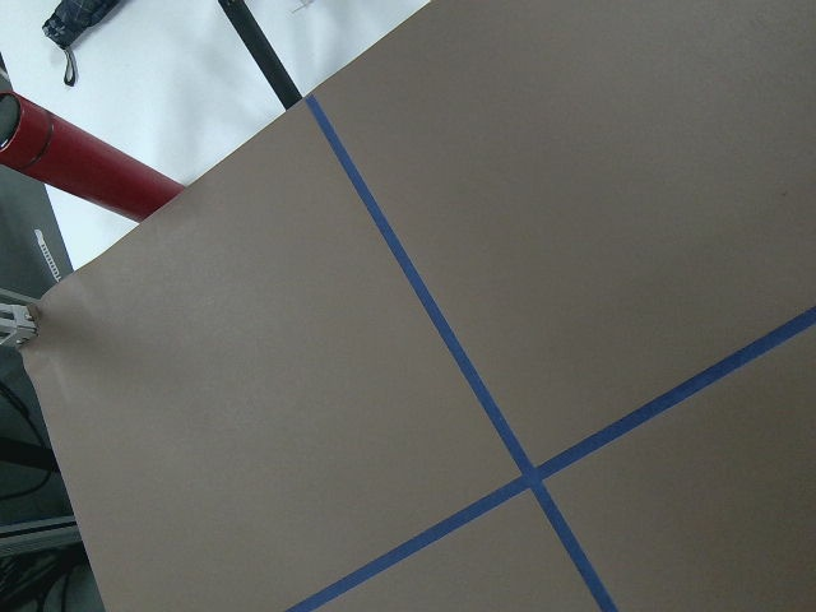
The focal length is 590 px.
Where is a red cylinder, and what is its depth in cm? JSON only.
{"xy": [43, 147], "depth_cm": 53.1}
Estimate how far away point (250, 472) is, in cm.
51.4
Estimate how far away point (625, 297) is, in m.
0.440
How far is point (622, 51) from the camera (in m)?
0.475
